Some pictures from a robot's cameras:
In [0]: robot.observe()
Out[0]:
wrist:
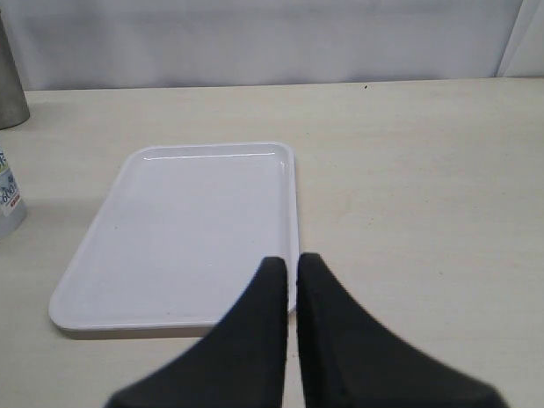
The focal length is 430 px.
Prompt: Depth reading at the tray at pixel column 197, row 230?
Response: 42.7 centimeters

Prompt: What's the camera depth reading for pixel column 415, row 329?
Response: 33.1 centimeters

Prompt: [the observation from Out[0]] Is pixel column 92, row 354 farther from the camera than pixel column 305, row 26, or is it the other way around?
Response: pixel column 305, row 26

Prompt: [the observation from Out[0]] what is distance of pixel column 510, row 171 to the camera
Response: 49.0 centimeters

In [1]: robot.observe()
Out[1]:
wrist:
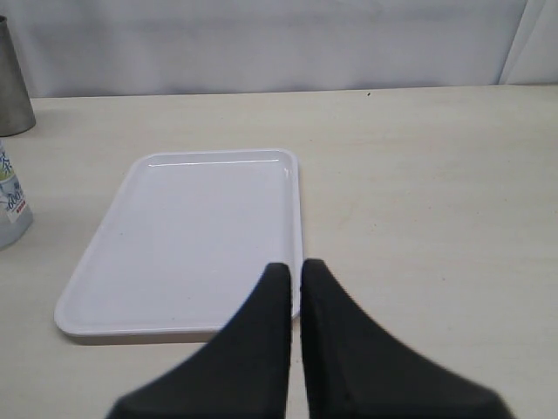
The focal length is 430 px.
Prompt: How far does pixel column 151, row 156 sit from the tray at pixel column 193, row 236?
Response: 16.5 centimeters

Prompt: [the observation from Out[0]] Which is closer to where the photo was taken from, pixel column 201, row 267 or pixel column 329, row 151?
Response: pixel column 201, row 267

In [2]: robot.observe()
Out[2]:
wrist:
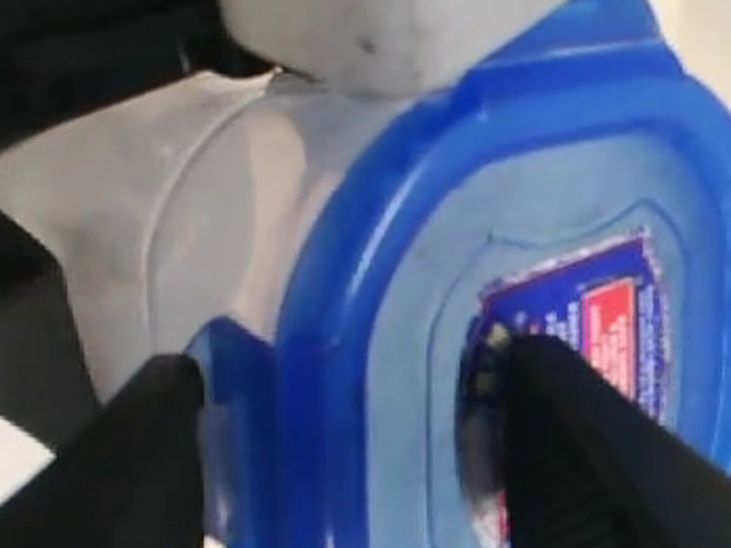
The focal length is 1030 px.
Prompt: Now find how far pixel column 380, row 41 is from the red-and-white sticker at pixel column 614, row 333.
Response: 7.2 centimeters

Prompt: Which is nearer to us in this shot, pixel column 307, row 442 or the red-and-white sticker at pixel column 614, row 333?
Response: pixel column 307, row 442

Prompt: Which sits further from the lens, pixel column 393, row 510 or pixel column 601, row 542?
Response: pixel column 393, row 510

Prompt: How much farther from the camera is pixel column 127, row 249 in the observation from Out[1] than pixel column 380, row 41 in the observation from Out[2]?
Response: 33.9 centimeters

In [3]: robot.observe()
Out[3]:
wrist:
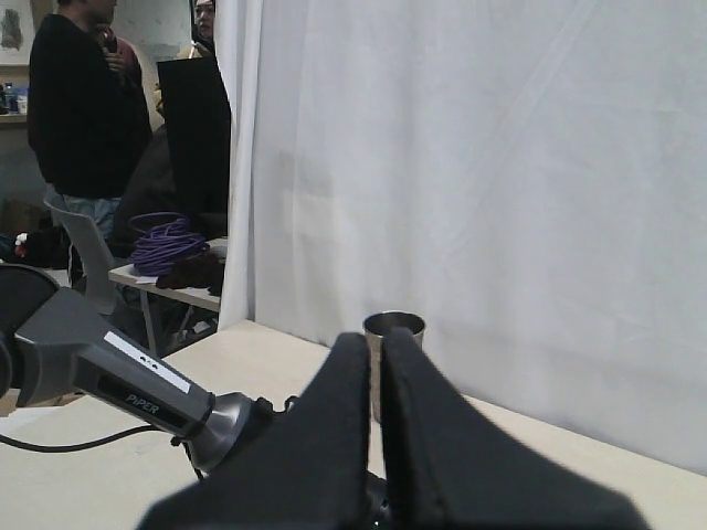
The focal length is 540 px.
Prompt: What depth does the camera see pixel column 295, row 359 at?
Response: 95.0 centimeters

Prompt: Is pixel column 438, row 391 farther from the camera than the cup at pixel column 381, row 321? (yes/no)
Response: no

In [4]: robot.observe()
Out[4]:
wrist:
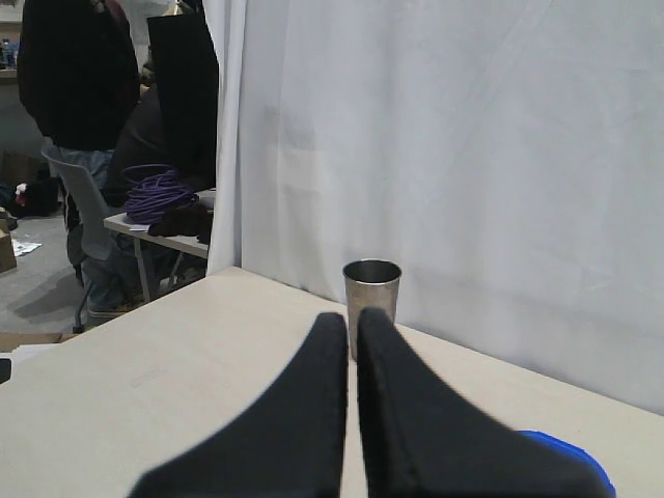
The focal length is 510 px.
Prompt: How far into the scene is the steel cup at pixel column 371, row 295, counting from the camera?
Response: 72.0 centimeters

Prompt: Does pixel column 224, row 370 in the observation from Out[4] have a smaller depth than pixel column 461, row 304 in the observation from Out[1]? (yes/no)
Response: no

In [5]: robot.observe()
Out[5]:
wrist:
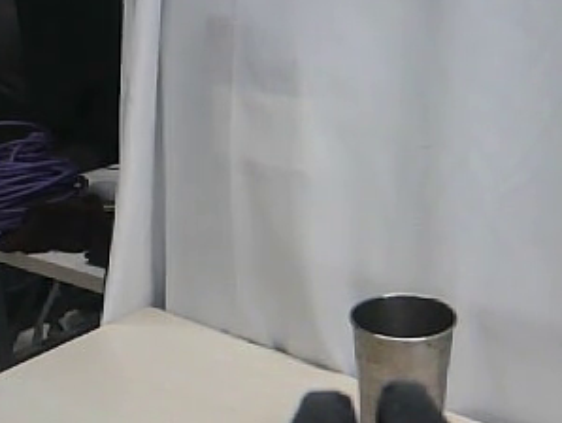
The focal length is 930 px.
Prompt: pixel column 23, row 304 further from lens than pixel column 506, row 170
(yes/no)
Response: yes

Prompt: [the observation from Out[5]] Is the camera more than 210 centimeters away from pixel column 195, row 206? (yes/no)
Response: no

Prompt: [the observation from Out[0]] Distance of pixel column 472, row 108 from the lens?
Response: 62.1 centimeters

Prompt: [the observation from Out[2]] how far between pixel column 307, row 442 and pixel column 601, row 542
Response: 3.1 centimeters

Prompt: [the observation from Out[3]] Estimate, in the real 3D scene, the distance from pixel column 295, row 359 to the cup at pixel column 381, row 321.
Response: 23.4 centimeters

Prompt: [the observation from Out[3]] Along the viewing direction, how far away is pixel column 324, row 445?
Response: 7.1 centimeters

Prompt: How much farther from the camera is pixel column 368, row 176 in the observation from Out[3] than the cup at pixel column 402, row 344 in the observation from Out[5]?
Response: 15.0 centimeters

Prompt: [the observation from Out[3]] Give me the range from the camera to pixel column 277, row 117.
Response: 93.0 centimeters

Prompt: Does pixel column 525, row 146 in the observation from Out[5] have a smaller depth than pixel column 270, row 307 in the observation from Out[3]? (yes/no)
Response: yes

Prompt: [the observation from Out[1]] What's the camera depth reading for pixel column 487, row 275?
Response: 37.2 centimeters

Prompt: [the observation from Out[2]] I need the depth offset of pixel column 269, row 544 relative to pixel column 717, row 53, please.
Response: -30.3 centimeters

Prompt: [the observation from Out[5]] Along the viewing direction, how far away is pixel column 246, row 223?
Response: 97.7 centimeters

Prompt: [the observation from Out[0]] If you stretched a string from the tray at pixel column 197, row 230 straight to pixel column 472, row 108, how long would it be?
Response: 44.1 centimeters

